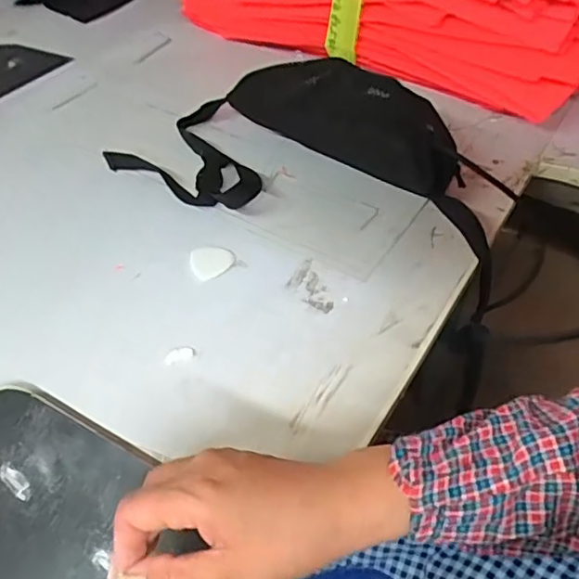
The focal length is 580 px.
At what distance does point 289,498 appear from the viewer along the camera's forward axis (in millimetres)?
299

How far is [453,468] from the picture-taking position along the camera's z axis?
1.018 ft

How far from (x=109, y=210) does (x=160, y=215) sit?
6.4cm

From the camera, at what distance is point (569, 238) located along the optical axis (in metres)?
1.171

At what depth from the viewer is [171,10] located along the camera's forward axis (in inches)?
36.92

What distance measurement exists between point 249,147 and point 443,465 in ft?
1.543

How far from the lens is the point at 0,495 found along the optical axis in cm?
38.5

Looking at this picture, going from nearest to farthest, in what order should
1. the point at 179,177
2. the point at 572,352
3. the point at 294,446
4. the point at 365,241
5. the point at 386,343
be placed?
the point at 294,446
the point at 386,343
the point at 365,241
the point at 179,177
the point at 572,352

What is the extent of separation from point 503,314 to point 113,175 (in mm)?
800

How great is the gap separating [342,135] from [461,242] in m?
0.162

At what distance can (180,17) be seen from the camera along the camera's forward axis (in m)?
0.919

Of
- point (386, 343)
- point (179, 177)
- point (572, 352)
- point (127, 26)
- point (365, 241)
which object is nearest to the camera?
point (386, 343)

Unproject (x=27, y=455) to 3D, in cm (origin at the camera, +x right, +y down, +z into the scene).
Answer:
(-18.3, 11.6, 40.4)

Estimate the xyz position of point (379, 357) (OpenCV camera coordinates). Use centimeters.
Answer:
(7.2, 5.5, 46.7)

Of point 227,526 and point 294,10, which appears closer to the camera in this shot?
point 227,526

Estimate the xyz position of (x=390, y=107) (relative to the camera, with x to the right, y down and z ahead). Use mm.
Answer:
(98, -178, 564)

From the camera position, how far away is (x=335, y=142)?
61.4 cm

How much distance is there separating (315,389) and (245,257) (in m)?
0.165

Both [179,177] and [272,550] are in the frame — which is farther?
[179,177]

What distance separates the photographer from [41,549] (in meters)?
0.360

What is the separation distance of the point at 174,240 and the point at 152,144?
0.180m

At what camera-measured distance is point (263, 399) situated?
1.464 feet

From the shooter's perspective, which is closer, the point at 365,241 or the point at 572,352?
the point at 365,241
